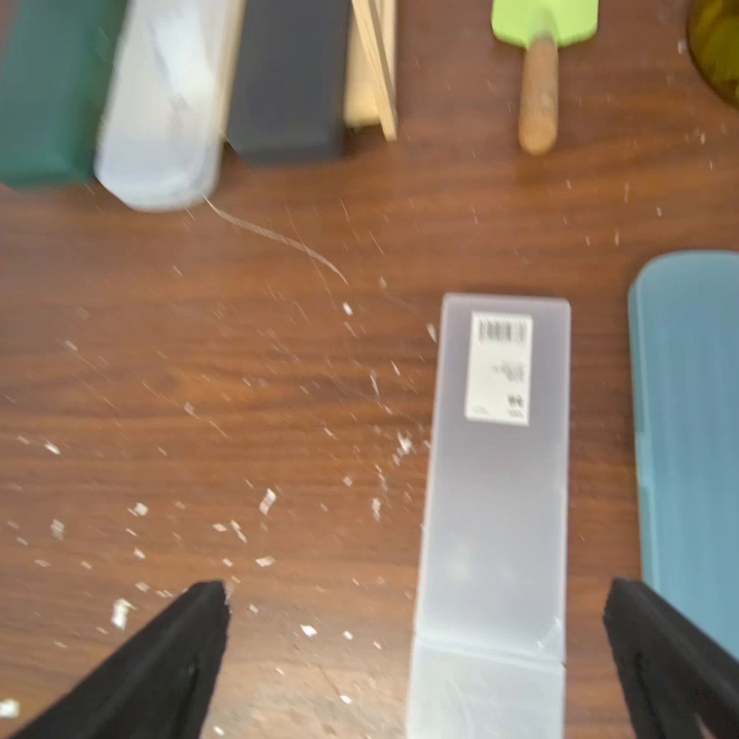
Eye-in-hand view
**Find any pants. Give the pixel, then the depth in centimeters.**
I don't see the pants anywhere in the frame.

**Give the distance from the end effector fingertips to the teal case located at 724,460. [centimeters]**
About 20.2 cm from the teal case located at 724,460.

